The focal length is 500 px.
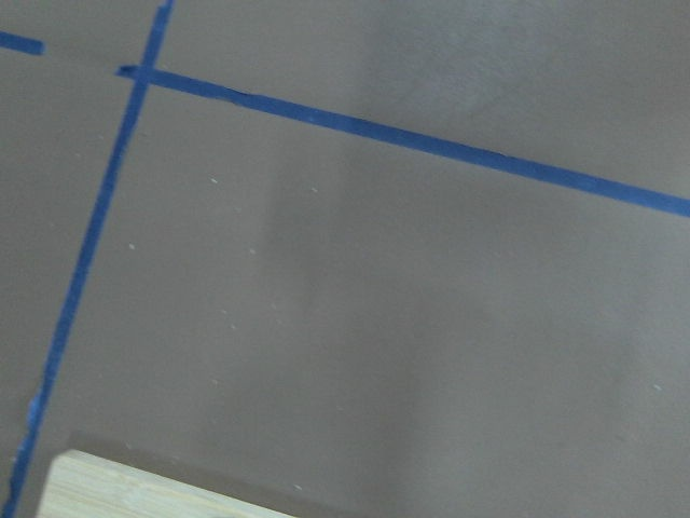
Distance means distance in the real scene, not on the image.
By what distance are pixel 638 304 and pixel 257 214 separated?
0.761 feet

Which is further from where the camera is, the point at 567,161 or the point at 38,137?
the point at 38,137

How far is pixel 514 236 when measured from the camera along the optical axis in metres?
0.30

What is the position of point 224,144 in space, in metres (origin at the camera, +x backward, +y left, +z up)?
(-0.314, 0.076, 0.071)

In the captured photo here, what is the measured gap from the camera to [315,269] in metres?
0.30

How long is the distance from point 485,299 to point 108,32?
29.4cm

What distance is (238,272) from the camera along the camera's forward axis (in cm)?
30.9

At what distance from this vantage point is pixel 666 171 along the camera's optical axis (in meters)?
0.29

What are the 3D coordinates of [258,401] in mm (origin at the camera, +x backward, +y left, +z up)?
(-304, 54, -88)

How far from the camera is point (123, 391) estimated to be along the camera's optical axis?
1.021 ft

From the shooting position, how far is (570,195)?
29.4 cm

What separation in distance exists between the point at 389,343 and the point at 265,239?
3.91 inches

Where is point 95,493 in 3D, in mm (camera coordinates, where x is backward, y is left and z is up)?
(-294, 148, -140)

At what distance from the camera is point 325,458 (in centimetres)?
29.9

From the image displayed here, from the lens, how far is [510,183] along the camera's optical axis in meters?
0.30

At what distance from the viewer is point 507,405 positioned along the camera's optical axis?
0.957 feet

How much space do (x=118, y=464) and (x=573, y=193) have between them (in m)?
0.32

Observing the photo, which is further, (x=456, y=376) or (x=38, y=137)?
(x=38, y=137)

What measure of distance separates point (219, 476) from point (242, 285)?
4.60 inches

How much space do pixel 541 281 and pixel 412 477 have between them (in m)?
0.14
